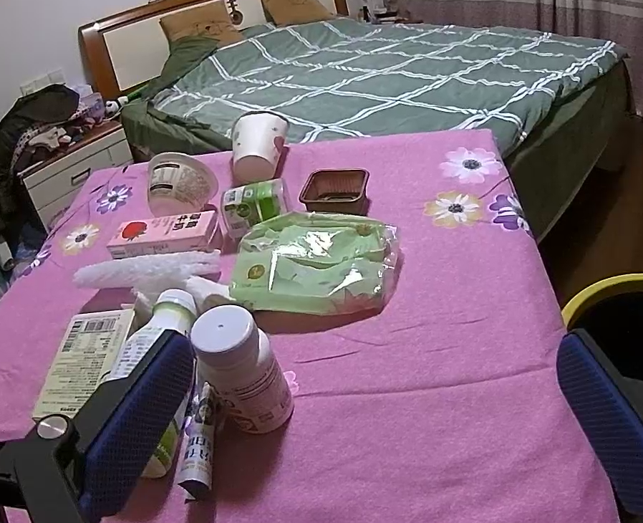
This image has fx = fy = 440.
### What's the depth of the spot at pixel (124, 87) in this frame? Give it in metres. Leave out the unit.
2.16

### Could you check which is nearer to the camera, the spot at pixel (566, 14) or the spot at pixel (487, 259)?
spot at pixel (487, 259)

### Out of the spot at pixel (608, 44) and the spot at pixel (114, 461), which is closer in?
spot at pixel (114, 461)

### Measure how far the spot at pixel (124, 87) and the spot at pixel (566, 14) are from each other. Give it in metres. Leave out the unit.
2.84

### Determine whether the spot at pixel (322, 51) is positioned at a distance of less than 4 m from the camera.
Yes.

